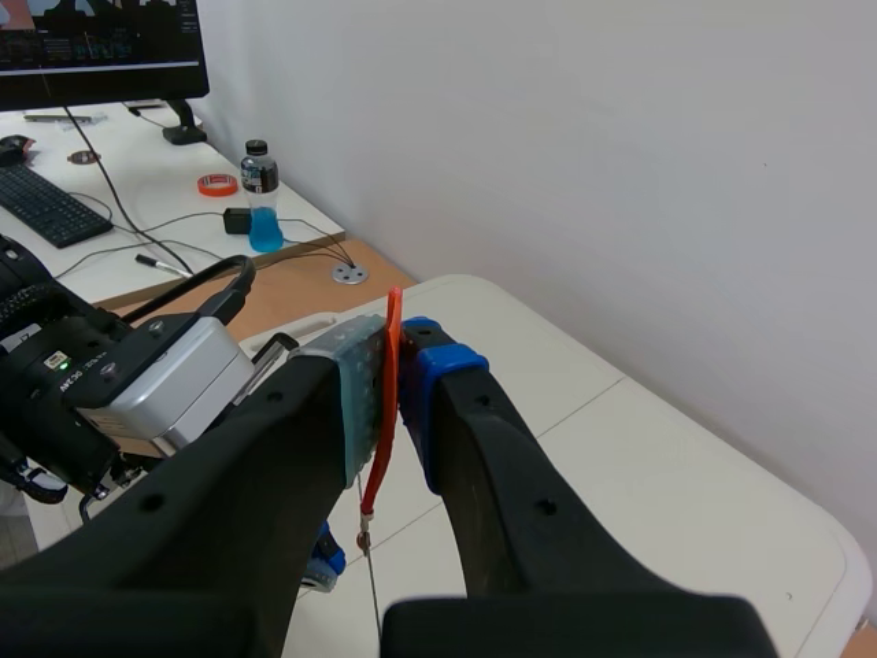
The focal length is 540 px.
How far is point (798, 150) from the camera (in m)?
0.52
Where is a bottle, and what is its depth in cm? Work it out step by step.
Location: (261, 177)
Opposite edges: (256, 140), (266, 251)
Apparent size = √((266 − 256)² + (251 − 140)²) = 111 px
True size ≈ 22.5 cm
Depth = focal length × true size / apparent size = 540 × 22.5 / 111 = 109.5 cm
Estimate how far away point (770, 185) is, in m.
0.55
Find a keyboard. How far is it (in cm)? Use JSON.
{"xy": [44, 206], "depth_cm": 112.5}
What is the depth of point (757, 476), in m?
0.52
